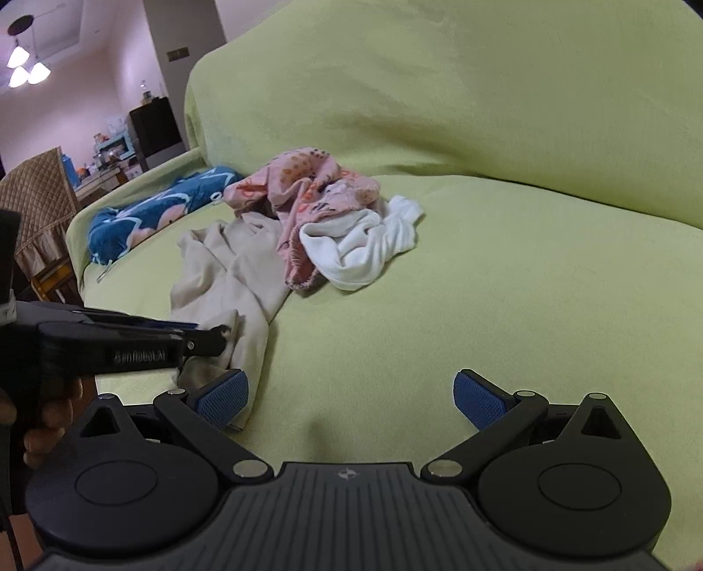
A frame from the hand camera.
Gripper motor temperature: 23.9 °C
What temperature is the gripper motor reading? The gripper motor is reading 23.9 °C.
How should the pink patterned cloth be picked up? Pinch a fold and lift gently
How much distance separates the camera from the point at column 221, row 192? 0.804 m
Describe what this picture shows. A gripper is held in front of a light green sofa with a beige cloth, a pink patterned cloth, a white cloth and a blue patterned fabric item on it, and a room with a chair and hanging lights is visible behind.
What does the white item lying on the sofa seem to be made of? Soft fabric
